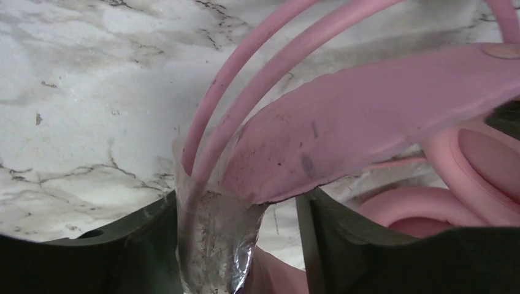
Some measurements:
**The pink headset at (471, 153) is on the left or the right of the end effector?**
Right

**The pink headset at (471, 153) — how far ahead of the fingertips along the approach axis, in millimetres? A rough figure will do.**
11 mm

